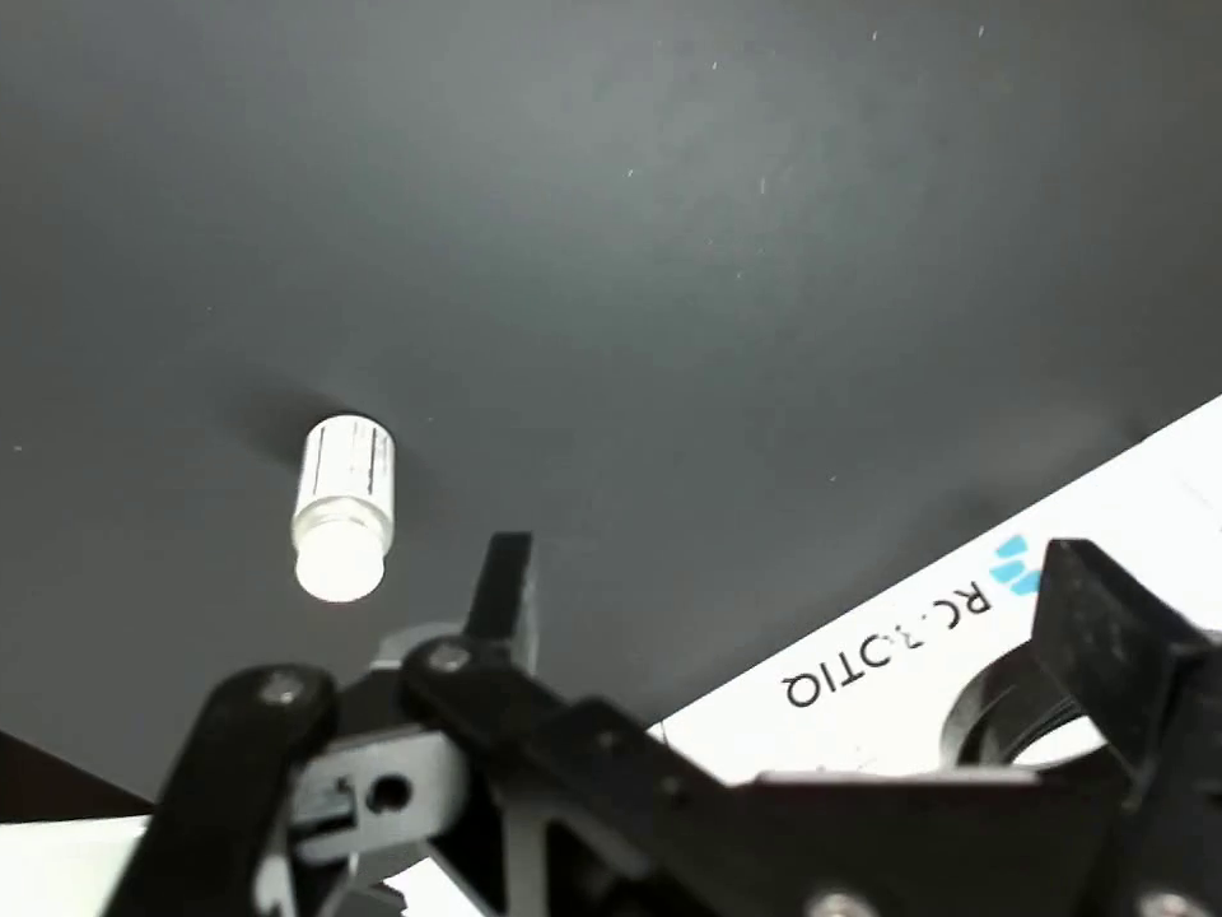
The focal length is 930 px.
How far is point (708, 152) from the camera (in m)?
0.485
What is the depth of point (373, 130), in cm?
44.9
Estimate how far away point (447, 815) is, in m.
0.116
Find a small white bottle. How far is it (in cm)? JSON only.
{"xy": [343, 498], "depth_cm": 47.0}
